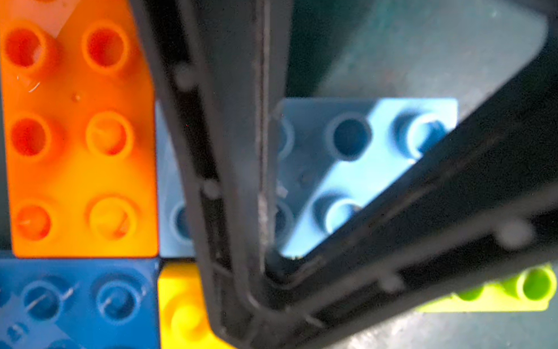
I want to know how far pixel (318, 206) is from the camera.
roughly 8.5 centimetres
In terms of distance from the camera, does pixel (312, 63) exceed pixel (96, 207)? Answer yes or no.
yes
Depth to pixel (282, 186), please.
roughly 8.4 centimetres
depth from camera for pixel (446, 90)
roughly 10.5 centimetres
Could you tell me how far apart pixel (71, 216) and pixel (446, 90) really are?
roughly 9.4 centimetres
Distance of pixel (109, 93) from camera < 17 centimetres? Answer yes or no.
yes
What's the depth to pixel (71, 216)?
roughly 7.4 centimetres
